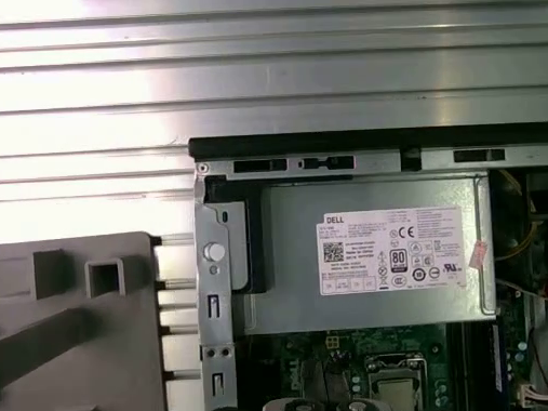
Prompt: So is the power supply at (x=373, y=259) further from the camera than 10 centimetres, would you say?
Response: yes

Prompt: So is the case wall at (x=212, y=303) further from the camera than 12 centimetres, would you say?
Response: yes

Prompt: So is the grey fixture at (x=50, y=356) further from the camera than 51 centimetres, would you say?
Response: no

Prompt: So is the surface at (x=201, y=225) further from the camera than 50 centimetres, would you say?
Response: no

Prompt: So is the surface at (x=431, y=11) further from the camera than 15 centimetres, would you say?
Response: yes

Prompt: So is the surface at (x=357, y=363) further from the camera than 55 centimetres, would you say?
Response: no

